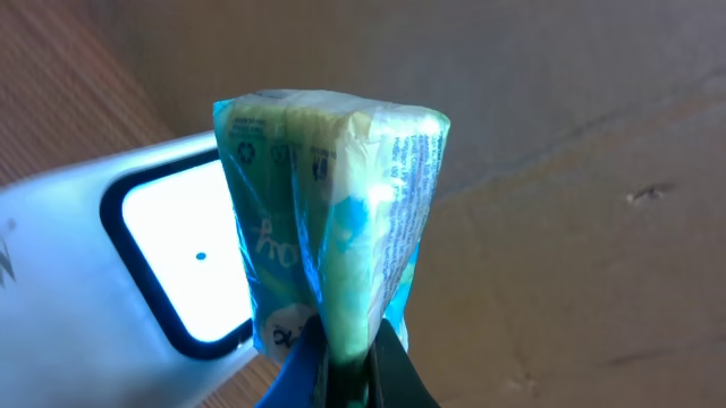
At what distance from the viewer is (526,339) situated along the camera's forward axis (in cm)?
23.9

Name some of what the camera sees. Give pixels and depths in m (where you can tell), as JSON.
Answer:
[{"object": "scanner", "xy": [171, 261], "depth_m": 0.128}, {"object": "packet", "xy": [328, 215]}]

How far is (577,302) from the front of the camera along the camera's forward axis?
0.221 meters

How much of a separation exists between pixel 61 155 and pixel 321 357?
184 mm

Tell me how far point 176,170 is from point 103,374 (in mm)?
71

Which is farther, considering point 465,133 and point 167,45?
point 167,45

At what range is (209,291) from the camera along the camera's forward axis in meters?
0.133

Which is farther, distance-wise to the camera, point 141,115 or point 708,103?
point 141,115

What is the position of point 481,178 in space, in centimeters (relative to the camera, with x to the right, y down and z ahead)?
(7.0, -1.4, 21.1)

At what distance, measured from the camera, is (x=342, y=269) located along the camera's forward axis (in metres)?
0.070

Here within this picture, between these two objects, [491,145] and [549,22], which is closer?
[549,22]

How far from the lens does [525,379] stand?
0.252 m

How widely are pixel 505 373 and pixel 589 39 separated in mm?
213

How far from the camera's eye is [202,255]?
13.6 cm

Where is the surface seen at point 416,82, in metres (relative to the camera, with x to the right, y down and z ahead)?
(0.032, -0.067, 0.203)

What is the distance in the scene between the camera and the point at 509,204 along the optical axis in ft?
0.694

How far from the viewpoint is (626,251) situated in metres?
0.203

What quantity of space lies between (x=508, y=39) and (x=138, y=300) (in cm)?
19.6
